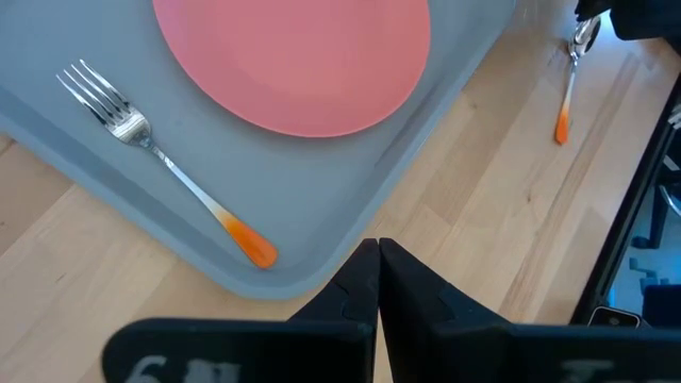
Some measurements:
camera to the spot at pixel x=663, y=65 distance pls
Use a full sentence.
From the lens, the spot at pixel x=663, y=65 is about 49.8 cm away.
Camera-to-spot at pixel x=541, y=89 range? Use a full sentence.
The spot at pixel x=541, y=89 is at a depth of 41.1 cm.
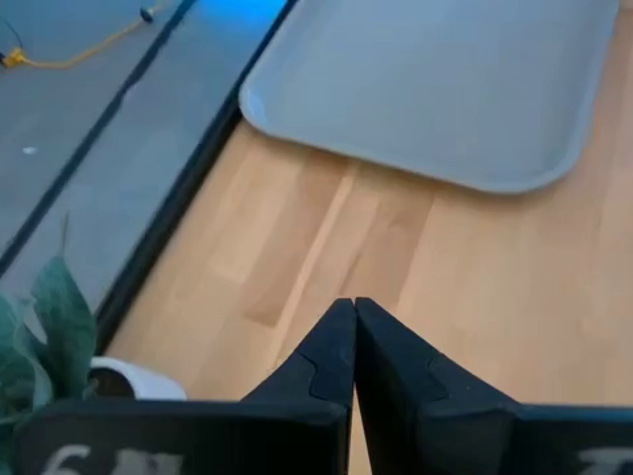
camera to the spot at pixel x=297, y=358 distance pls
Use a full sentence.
From the lens, the spot at pixel x=297, y=358 is about 7.1 cm away.
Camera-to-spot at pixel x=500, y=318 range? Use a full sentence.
The spot at pixel x=500, y=318 is at a depth of 34.5 cm.
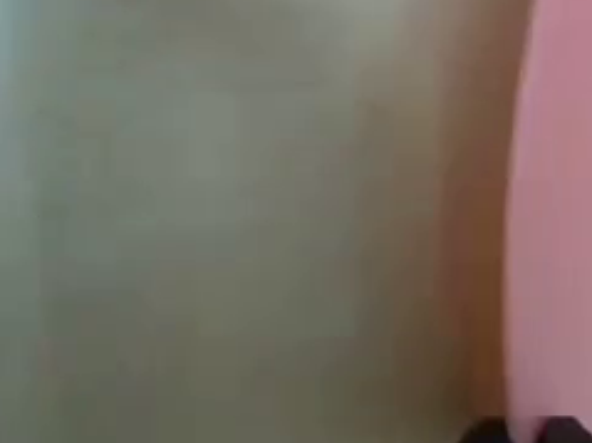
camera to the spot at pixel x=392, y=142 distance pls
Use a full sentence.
From the lens, the spot at pixel x=392, y=142 is about 9.4 cm away.
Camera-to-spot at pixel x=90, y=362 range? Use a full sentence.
The spot at pixel x=90, y=362 is at a depth of 8.3 cm.
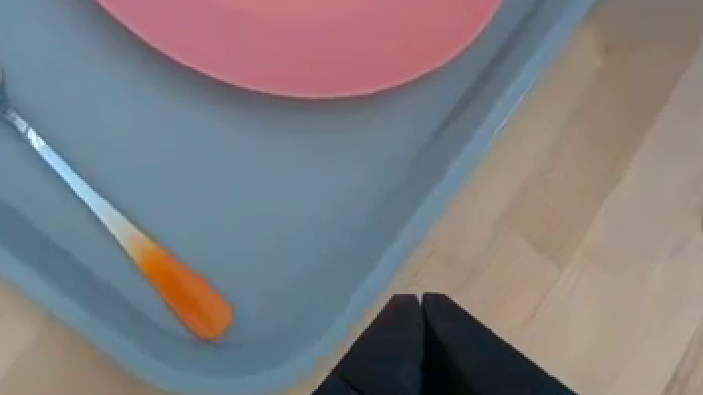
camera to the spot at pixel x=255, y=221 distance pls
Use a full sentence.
From the lens, the spot at pixel x=255, y=221 is about 29.8 cm away.
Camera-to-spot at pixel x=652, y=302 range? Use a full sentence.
The spot at pixel x=652, y=302 is at a depth of 36.6 cm.
